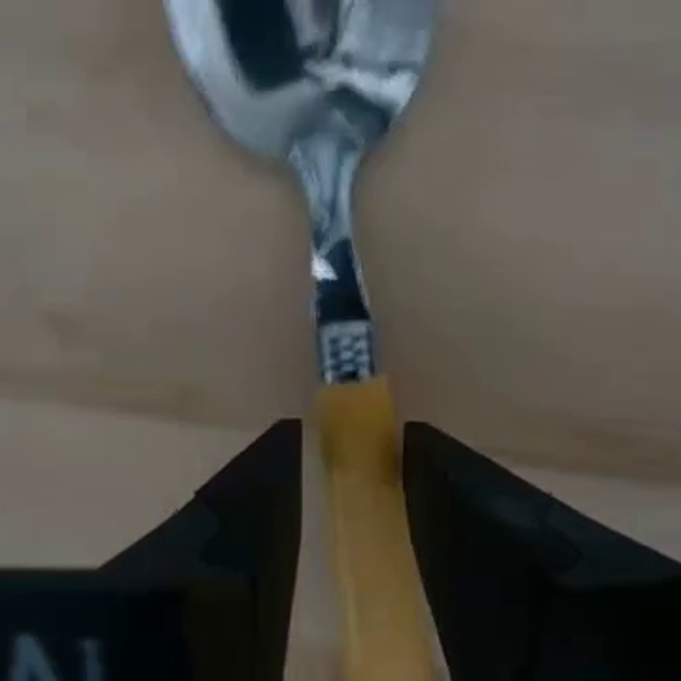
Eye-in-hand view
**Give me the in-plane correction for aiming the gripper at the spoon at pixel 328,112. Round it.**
Left 0.01 metres / up 0.06 metres.

